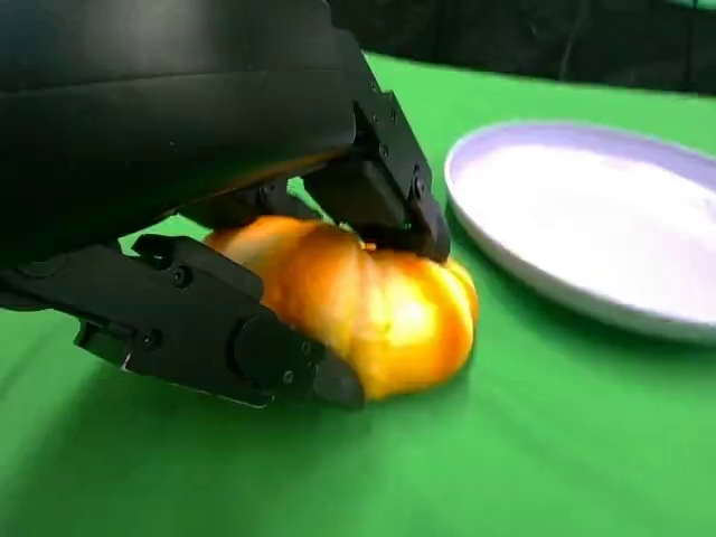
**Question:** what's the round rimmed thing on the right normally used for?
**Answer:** It's normally used for holding or serving food.

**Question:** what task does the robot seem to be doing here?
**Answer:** It seems to be picking up the bread-like item, possibly to put it on the plate.

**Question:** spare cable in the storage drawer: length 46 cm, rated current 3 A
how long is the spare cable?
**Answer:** The spare cable is 46 cm long.

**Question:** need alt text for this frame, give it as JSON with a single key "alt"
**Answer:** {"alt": "A black robotic gripper holding a shiny orange-brown bread-like item over a green surface, beside a pale plate."}

**Question:** Camera-to-bread at <369, 309> range?
**Answer:** I'd say 12.7 cm.

